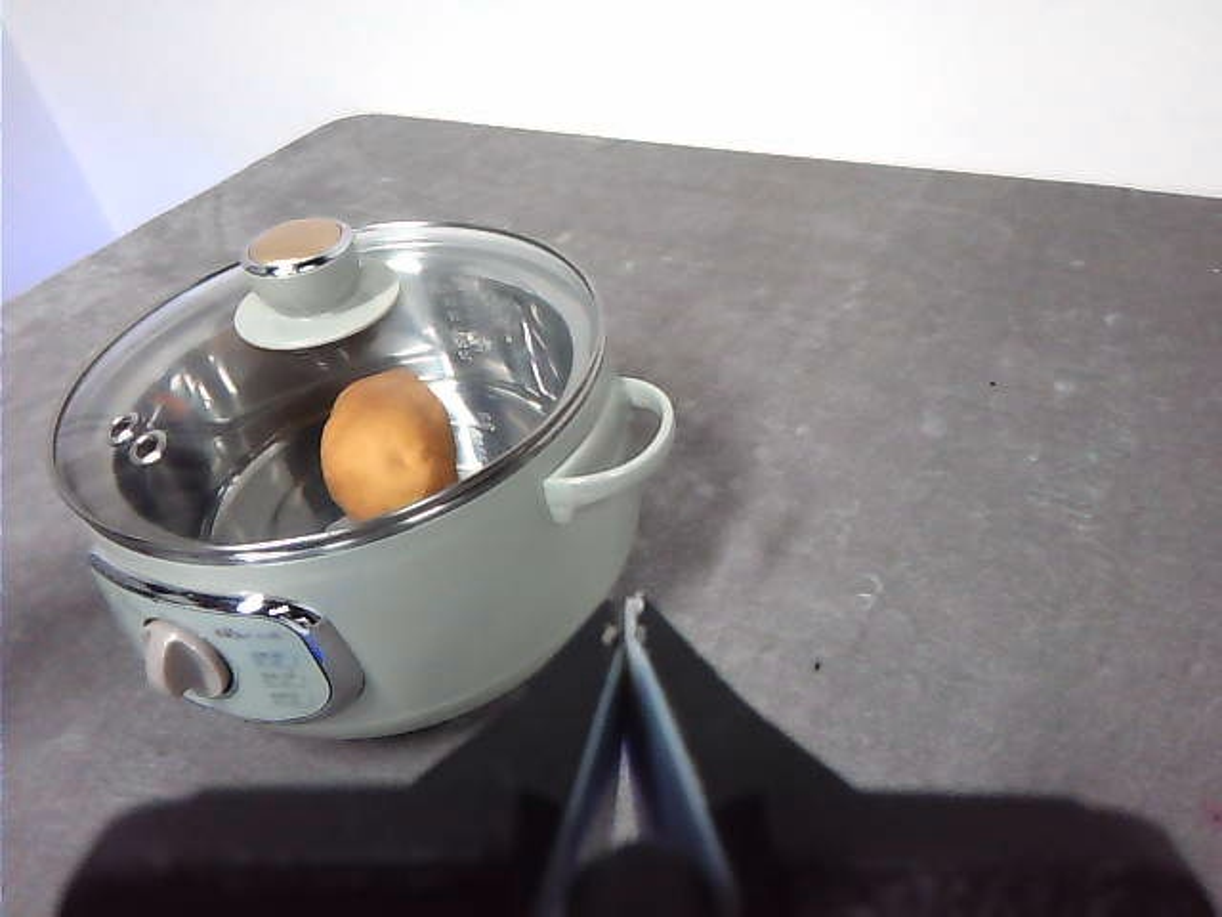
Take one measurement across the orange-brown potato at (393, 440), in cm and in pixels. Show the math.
Real size: about 6.1 cm
Edges: (322, 464), (449, 422)
Size in pixels = sqrt((449 - 322)^2 + (464 - 422)^2) = 134 px
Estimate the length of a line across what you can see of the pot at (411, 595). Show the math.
Real size: about 23.3 cm
Edges: (128, 635), (601, 317)
Size in pixels = sqrt((601 - 128)^2 + (635 - 317)^2) = 570 px
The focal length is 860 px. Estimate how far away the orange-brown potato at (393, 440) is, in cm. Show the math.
Depth = focal length * real size / size in pixels = 860 * 6.1 / 134 = 39.1 cm
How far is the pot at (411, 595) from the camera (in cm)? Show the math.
Depth = focal length * real size / size in pixels = 860 * 23.3 / 570 = 35.2 cm
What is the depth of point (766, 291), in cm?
64.0
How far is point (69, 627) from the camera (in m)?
0.470
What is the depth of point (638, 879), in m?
0.101
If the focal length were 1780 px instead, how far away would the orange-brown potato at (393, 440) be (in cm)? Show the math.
Depth = focal length * real size / size in pixels = 1780 * 6.1 / 134 = 81.0 cm
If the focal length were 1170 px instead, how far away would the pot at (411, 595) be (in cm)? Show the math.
Depth = focal length * real size / size in pixels = 1170 * 23.3 / 570 = 47.8 cm
